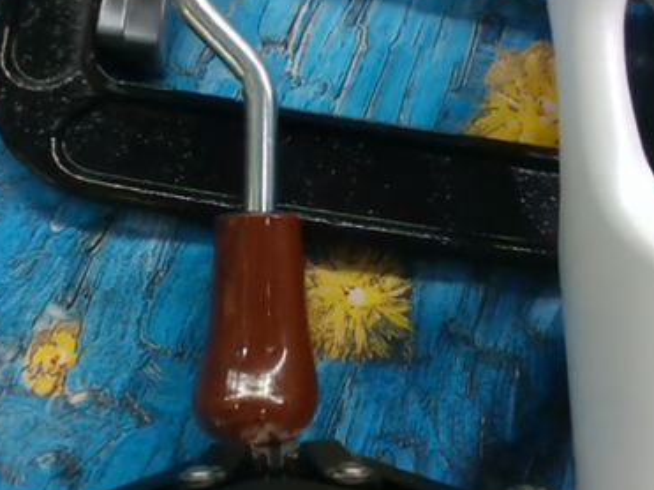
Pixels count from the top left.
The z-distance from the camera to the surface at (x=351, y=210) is 0.300 m.
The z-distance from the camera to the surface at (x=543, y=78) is 0.335 m.
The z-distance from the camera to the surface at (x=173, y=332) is 0.292 m.
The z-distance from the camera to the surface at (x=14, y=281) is 0.287 m.
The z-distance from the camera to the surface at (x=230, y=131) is 0.298 m.
